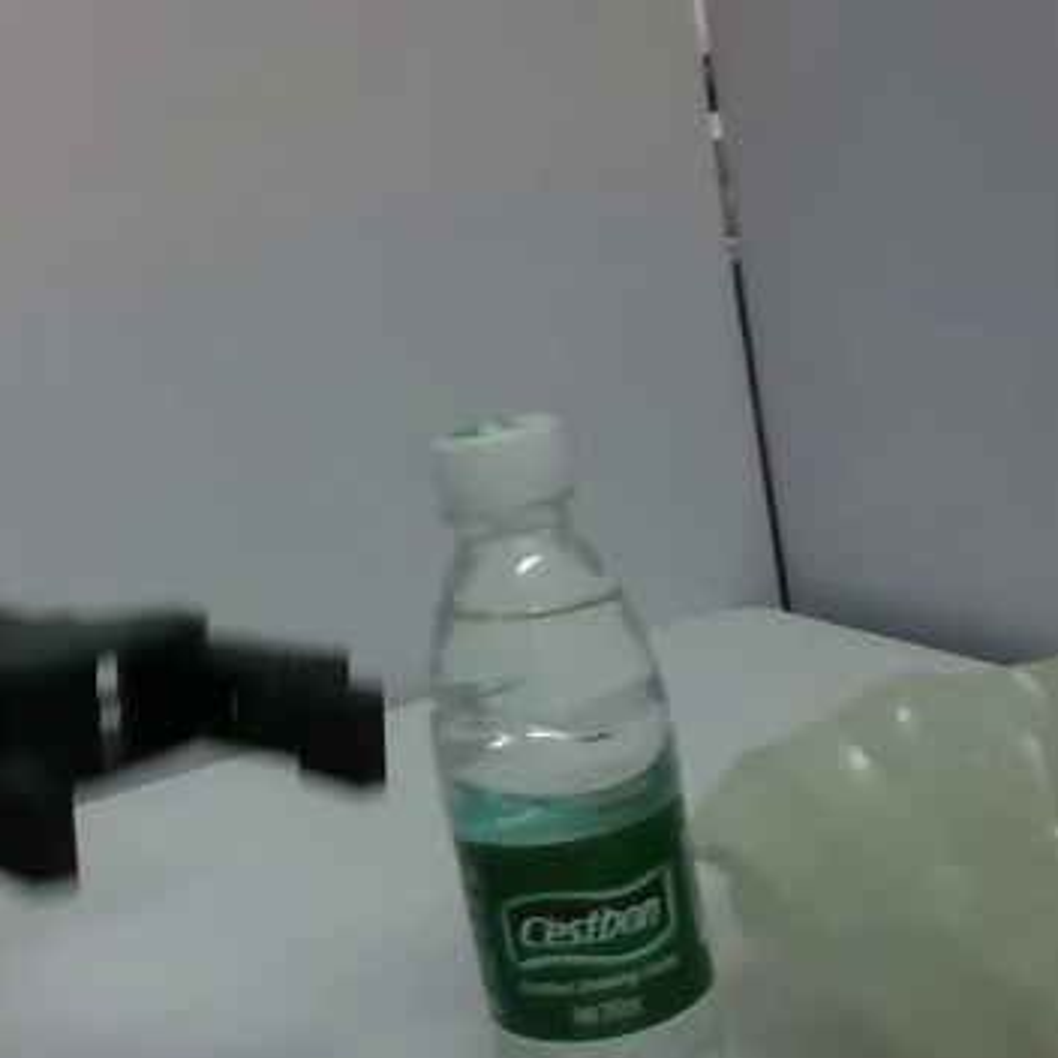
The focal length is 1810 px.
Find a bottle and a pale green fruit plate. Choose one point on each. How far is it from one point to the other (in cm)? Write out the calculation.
Bottle: at (548, 698), depth ≈ 43.0 cm
Pale green fruit plate: at (930, 849), depth ≈ 54.5 cm
Offset across the image ≈ 12.9 cm
Depth offset = 54.5 - 43.0 = 11.5 cm
Straight-line distance = sqrt(offset across the image^2 + depth offset^2) = sqrt(12.9^2 + 11.5^2) = 17.3 cm
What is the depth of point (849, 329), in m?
0.826
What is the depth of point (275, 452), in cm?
85.3
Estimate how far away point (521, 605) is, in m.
0.431
